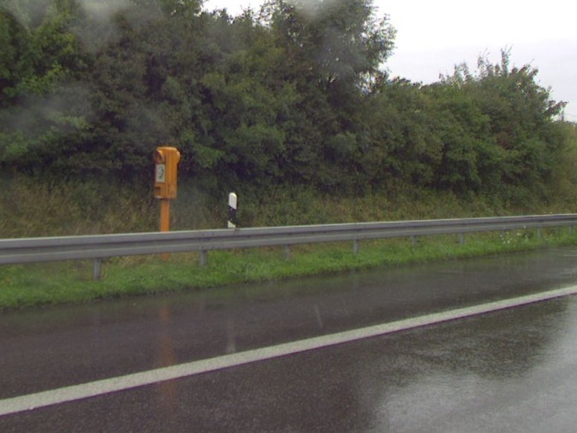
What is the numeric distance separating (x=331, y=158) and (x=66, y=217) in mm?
8956

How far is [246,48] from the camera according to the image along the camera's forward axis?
1655 cm

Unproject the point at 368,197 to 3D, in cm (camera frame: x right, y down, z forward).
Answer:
(216, -51, 2106)

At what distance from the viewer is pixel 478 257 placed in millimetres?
16896

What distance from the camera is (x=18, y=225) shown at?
507 inches

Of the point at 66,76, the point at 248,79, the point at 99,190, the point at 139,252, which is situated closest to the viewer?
the point at 139,252

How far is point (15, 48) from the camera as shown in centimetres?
1374

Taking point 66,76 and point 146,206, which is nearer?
point 66,76

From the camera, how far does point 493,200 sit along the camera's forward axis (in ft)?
81.1

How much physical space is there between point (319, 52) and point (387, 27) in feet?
7.25

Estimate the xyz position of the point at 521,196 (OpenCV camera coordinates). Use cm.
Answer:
(783, -68, 2646)

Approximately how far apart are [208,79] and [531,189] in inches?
573

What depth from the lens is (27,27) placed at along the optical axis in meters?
13.3

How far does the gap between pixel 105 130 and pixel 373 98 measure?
9.24m

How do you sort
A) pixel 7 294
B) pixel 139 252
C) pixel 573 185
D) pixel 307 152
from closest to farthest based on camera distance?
pixel 7 294 < pixel 139 252 < pixel 307 152 < pixel 573 185

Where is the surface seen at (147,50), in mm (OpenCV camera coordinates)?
(-3074, -3476, 15658)

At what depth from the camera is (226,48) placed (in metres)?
17.7

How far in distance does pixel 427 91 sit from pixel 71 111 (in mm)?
13733

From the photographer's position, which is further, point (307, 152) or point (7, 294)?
point (307, 152)

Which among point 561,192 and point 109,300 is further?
point 561,192

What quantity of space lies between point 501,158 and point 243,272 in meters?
15.2

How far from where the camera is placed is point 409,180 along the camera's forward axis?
22.2m

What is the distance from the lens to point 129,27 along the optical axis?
1554 cm
